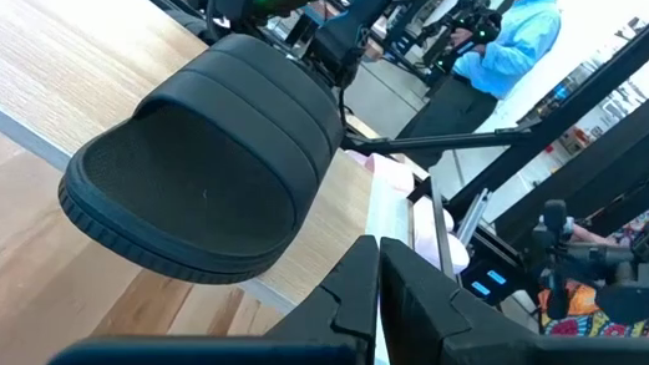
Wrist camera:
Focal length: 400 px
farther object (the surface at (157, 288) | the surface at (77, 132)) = the surface at (157, 288)
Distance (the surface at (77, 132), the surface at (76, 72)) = 5.0 centimeters
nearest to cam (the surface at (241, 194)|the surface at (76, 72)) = the surface at (241, 194)
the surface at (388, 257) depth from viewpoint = 9.0 centimeters
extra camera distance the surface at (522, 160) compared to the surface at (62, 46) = 46.0 centimeters
